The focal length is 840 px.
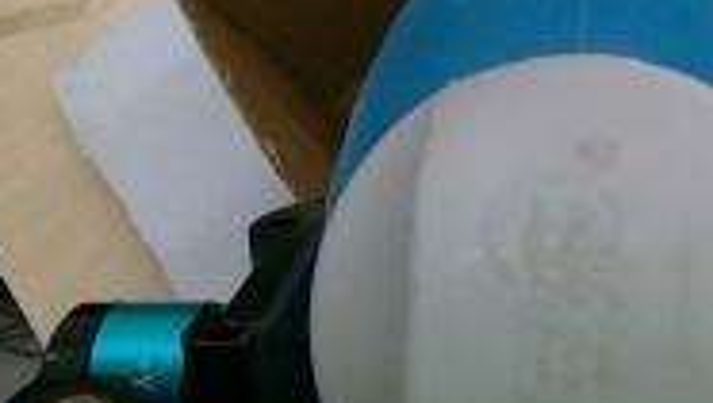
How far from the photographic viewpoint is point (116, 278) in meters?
0.48

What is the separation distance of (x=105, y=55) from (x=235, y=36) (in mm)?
184

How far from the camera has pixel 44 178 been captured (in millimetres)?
504

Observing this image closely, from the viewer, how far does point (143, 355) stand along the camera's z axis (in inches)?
3.44

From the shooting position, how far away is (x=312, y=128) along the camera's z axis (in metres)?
0.34

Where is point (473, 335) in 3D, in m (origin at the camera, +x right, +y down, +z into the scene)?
(0.009, 0.011, 0.066)

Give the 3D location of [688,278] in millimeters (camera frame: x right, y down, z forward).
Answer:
(26, 6, 62)

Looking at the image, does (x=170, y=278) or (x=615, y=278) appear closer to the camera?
(x=615, y=278)

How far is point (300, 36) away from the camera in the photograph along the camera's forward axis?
36.3 centimetres

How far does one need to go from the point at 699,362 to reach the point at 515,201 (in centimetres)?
1.9

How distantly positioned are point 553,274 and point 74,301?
1.494ft

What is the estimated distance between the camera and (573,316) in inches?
2.50

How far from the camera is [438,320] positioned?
0.218ft

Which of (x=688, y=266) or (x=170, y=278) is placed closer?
(x=688, y=266)

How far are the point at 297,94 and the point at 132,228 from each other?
16.6 cm

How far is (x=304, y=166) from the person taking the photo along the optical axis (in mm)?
280

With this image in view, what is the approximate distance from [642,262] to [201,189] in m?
0.40

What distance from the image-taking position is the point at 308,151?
0.30m

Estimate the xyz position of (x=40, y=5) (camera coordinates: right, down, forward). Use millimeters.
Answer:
(-180, -113, 523)
